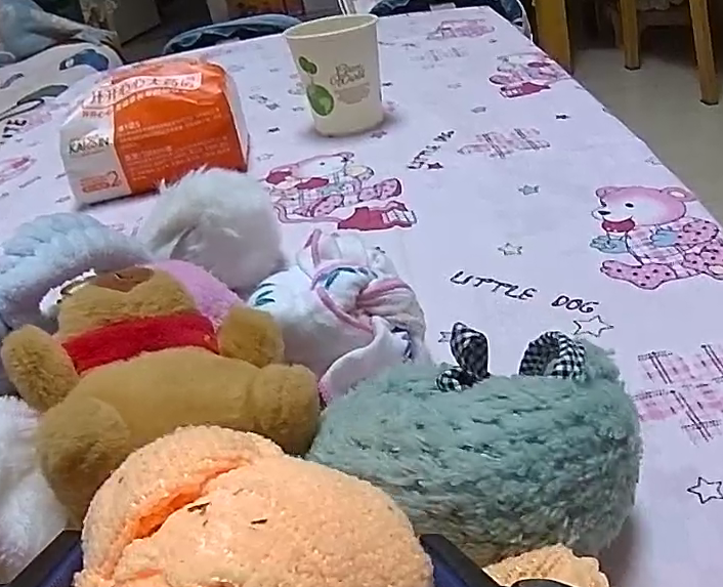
distance camera point (50,37)
Answer in cm. -> 167.5 cm.
How far does point (503,535) lie from the point of view of this shot in cm? -> 15.1 cm.
Depth reading at point (720,383) in cm? -> 23.7 cm.
Find how much deeper point (670,183) is than point (655,453) in this image. Answer in cm. -> 16.5 cm.
what is distance of point (427,455) to the camera
Answer in cm. -> 15.8 cm.
